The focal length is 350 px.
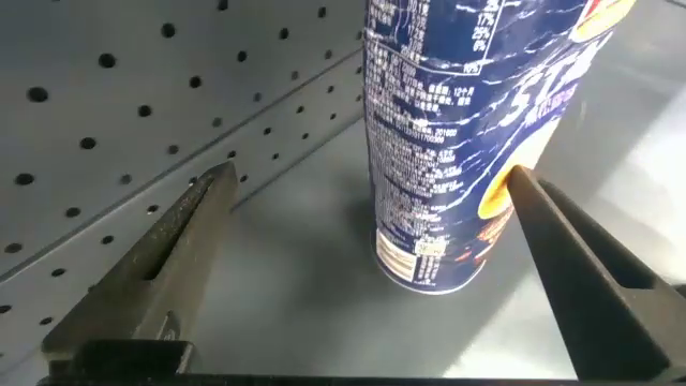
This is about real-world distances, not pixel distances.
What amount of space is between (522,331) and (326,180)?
14.1cm

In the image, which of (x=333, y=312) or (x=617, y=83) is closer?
(x=333, y=312)

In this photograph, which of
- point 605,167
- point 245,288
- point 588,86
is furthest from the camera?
point 588,86

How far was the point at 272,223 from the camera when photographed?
0.218m

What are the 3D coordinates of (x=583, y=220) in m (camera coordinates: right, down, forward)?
(0.064, 0.006, 0.095)

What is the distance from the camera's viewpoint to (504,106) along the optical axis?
0.095 metres

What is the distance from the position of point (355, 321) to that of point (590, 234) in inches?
4.90

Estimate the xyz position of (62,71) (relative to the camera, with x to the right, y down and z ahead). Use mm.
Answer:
(-96, -43, 118)

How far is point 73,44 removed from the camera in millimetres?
115

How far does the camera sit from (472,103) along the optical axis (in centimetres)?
9.2

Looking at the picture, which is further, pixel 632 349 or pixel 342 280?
pixel 342 280

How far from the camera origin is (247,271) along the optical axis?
202 mm

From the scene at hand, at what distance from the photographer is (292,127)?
21.3 cm

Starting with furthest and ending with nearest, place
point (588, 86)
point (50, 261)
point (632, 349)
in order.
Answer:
point (588, 86) > point (50, 261) > point (632, 349)

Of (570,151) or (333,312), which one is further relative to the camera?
(570,151)

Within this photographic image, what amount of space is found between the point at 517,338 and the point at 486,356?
20 mm

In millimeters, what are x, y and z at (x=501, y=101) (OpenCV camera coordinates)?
(41, -25, 93)

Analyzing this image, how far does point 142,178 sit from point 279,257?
0.273ft

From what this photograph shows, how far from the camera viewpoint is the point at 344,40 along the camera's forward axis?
0.649ft

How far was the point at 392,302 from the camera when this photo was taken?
0.628ft

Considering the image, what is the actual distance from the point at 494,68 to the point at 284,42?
117mm

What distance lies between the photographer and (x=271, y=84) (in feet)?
0.597

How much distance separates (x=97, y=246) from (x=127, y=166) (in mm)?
47
